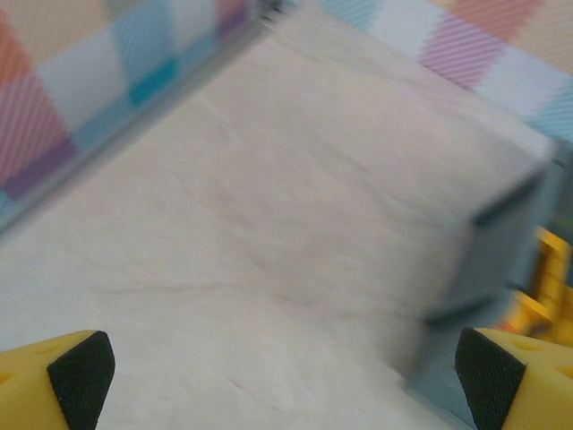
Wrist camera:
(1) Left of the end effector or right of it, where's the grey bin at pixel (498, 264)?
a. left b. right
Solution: b. right
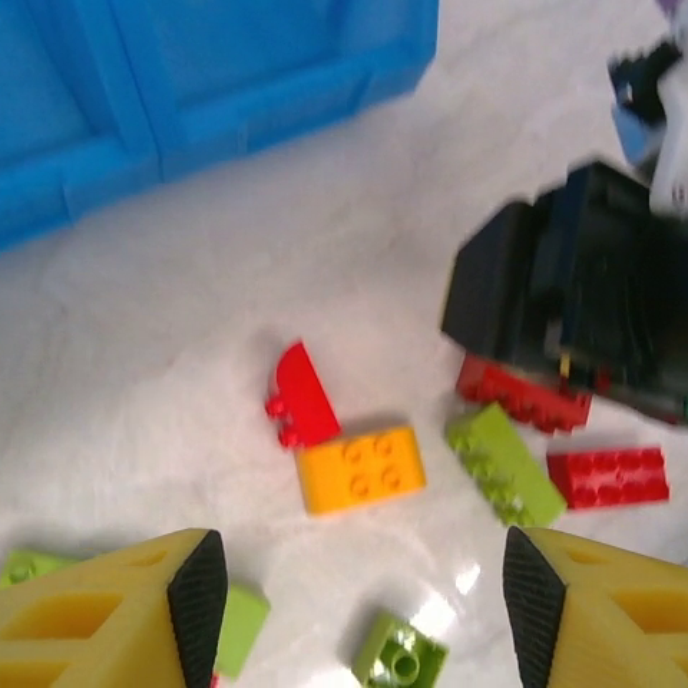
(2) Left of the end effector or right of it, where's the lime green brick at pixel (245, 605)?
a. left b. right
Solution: a. left
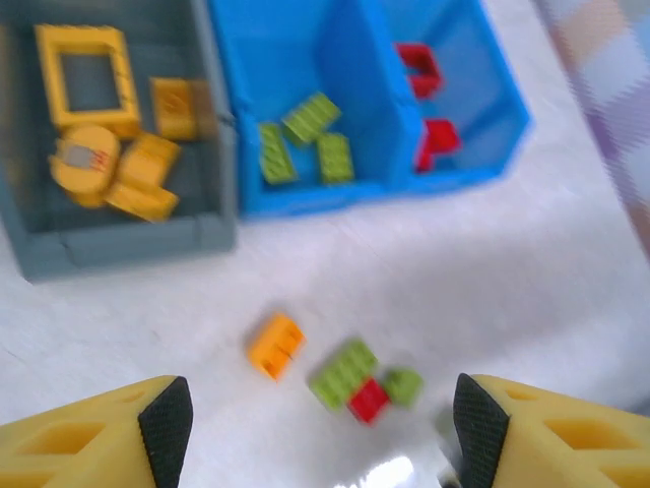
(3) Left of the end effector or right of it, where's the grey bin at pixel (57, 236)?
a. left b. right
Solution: a. left
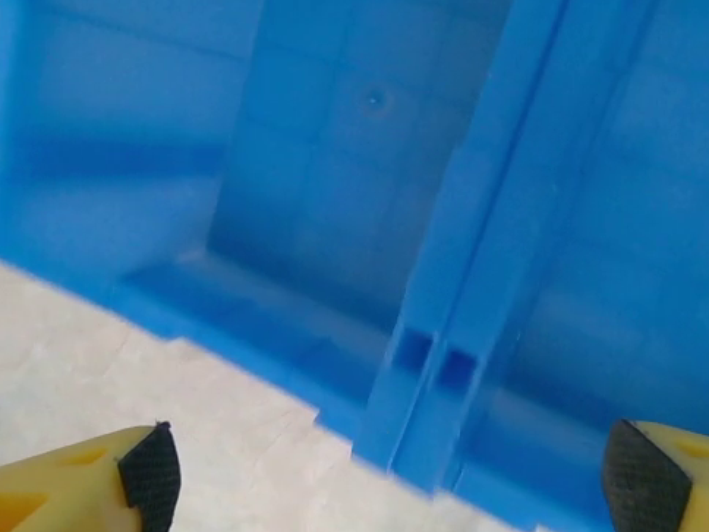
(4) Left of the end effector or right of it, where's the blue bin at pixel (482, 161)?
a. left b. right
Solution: b. right
